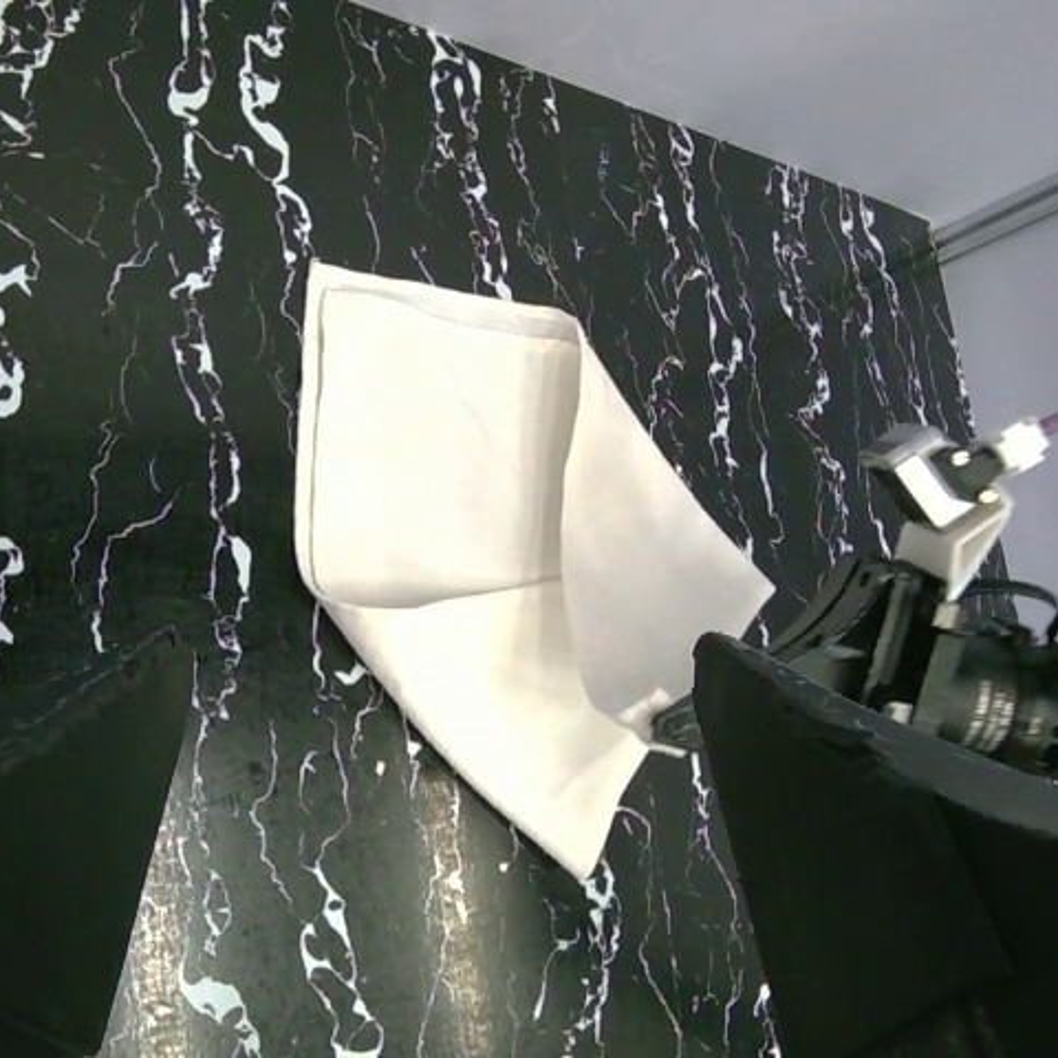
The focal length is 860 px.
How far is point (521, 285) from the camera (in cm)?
54.2
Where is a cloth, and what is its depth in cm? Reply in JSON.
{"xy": [510, 556], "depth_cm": 49.0}
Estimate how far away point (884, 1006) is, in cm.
8.4
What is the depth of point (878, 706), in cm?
35.0
